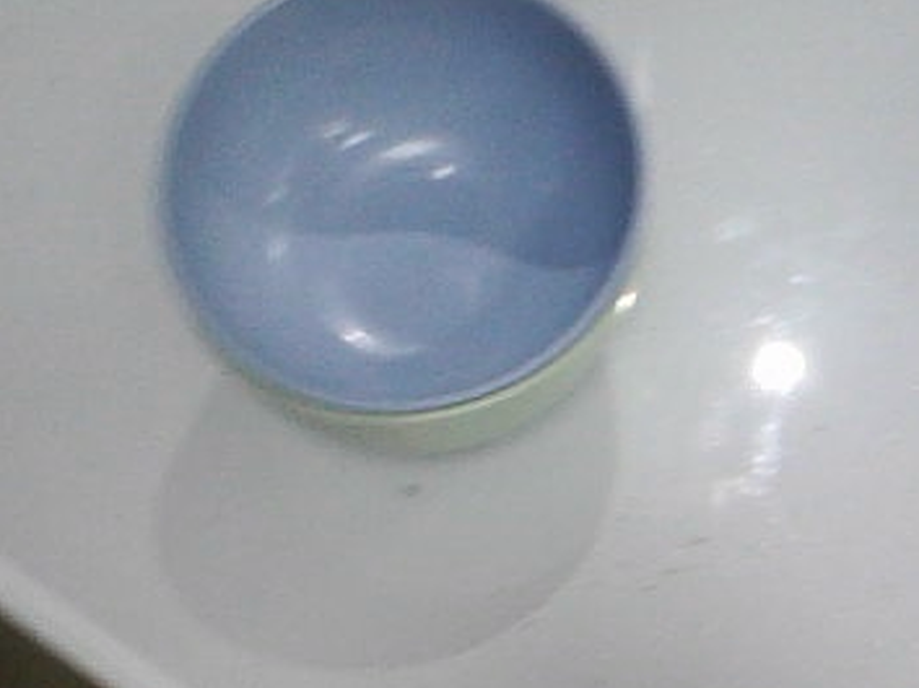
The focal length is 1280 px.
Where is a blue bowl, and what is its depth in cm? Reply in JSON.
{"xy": [401, 203], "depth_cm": 41.5}
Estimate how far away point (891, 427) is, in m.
0.408
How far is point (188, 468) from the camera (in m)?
0.402
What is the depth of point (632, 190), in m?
0.367
